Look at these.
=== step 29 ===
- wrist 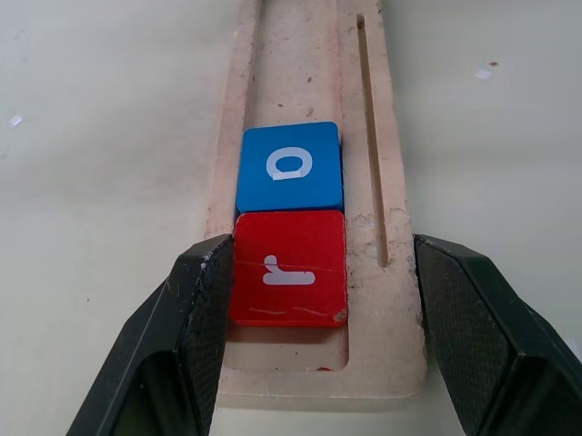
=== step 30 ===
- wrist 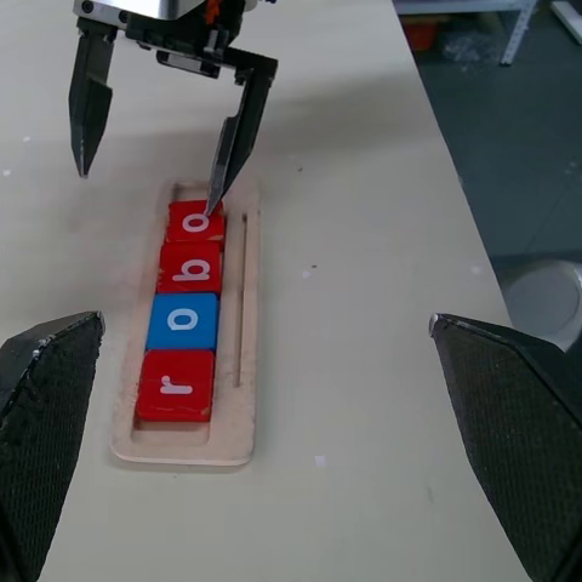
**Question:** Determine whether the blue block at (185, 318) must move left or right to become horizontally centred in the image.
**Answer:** right

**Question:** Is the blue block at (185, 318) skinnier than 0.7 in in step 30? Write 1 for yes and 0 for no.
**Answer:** 0

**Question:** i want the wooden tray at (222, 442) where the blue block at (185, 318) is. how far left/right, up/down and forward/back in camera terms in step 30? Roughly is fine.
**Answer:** 1 in left / 2 in up / 1 in forward

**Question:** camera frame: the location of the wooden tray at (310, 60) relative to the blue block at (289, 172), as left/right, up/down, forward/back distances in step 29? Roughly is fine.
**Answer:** 0 in right / 2 in up / 1 in forward

